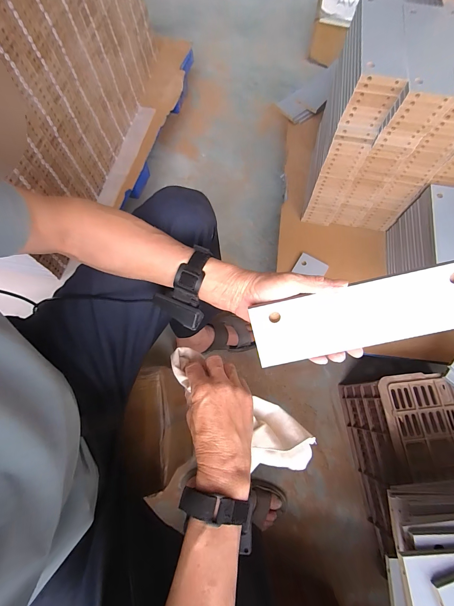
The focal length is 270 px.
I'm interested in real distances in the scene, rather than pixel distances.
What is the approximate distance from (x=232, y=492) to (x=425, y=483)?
428mm

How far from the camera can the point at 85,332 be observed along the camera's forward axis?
437 millimetres

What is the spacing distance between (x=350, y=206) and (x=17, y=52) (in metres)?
0.781

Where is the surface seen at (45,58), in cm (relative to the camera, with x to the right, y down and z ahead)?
(-38.3, -51.6, 60.5)

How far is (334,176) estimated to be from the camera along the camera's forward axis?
2.062 ft

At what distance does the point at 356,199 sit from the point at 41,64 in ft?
2.507

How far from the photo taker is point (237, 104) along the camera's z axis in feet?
3.894

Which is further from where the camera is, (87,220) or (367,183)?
(367,183)

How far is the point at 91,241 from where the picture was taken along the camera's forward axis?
336mm

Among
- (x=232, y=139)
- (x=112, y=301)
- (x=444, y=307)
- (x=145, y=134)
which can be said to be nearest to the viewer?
(x=444, y=307)

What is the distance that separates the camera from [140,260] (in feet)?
1.144

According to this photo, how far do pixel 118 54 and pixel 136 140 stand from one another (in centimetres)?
21.5

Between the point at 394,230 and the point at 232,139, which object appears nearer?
the point at 394,230

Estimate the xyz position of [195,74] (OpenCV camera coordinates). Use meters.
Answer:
(-0.135, -0.993, 1.213)

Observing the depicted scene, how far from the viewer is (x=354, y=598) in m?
0.598

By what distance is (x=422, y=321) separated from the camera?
313 millimetres

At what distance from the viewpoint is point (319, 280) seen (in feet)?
0.996

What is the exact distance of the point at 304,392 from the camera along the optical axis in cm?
76.5

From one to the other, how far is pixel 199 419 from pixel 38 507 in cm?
16.0

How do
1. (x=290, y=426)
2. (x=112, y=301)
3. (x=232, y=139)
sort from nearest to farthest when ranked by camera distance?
(x=290, y=426) < (x=112, y=301) < (x=232, y=139)

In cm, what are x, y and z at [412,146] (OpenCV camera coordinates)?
(37.0, -31.1, 52.9)

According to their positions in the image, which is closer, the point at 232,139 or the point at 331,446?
the point at 331,446

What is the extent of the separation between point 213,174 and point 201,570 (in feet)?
3.596
